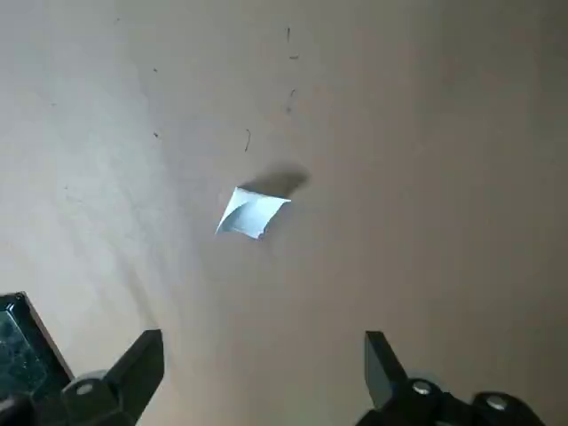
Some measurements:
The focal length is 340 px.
So is the point at (x=517, y=328) further from the camera than 0.51 m, would you say?
No
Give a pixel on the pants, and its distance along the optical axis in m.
I can't find the pants in this picture.
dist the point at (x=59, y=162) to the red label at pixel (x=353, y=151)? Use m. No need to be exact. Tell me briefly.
I can't spot any red label.
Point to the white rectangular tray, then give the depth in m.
I can't tell, because I don't see any white rectangular tray.
What is the depth value of the point at (x=50, y=185)? Use m. No need to be exact. Tell me briefly.
Roughly 0.34 m.
